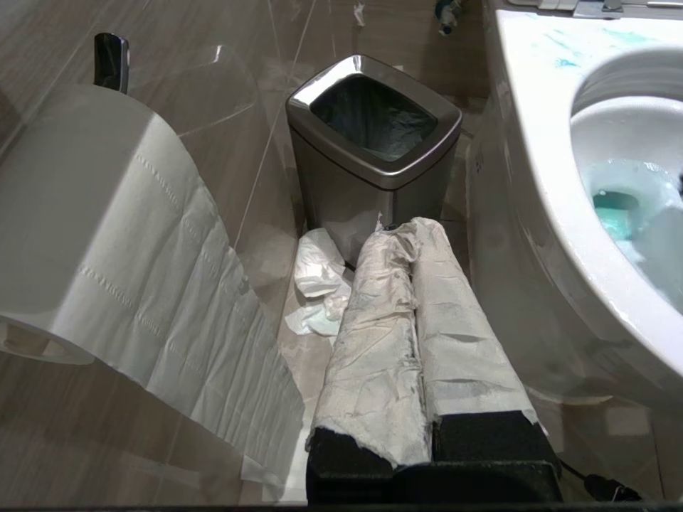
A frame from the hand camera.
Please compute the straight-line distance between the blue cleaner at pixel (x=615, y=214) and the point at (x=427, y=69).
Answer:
0.596m
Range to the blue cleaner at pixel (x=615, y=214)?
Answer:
0.655m
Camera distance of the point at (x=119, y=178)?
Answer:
0.182m
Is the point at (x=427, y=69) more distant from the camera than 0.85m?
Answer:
yes
